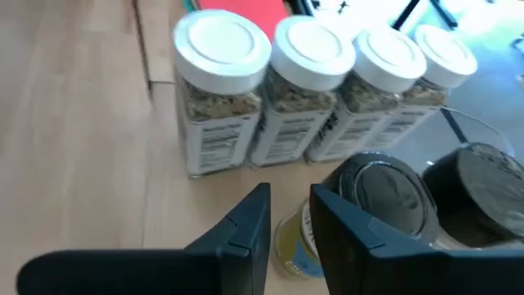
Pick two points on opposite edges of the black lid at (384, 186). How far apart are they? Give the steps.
Physical size ~ 4.0 cm
Edges: (345, 164), (435, 216)
Size in the image = sqrt((435 - 345)**2 + (216 - 164)**2) = 104 px
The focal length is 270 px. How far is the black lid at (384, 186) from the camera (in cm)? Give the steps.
Distance = focal length * physical size / size in the image = 270 * 4.0 / 104 = 10.4 cm
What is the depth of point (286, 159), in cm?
21.1
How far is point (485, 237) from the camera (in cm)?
10.7
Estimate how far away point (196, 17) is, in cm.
12.4
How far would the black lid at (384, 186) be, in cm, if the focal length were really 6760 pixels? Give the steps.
Distance = focal length * physical size / size in the image = 6760 * 4.0 / 104 = 260.0 cm
